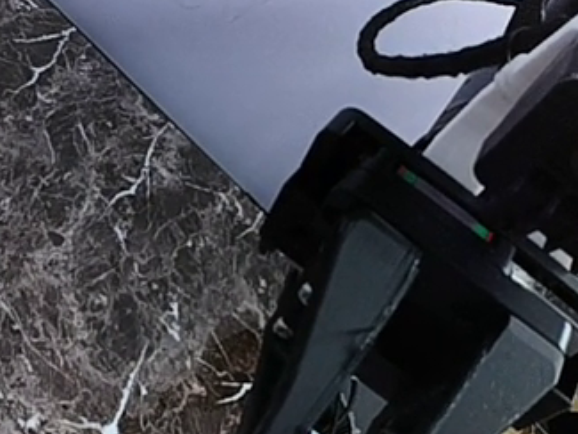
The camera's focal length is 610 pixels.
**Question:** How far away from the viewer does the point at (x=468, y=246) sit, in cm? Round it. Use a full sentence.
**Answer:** The distance between the lens and the point at (x=468, y=246) is 15 cm.

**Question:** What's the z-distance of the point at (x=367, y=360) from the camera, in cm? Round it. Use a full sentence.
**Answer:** The image puts the point at (x=367, y=360) at a depth of 18 cm.

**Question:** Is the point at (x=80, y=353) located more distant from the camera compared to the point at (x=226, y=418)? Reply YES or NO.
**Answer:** NO

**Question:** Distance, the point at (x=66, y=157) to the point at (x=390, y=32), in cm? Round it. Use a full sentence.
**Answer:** The straight-line distance between the point at (x=66, y=157) and the point at (x=390, y=32) is 40 cm.

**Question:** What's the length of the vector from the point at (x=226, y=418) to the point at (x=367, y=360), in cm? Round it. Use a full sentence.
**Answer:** The distance from the point at (x=226, y=418) to the point at (x=367, y=360) is 40 cm.

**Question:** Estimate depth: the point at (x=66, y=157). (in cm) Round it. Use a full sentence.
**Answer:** In this image, the depth of the point at (x=66, y=157) is roughly 58 cm.

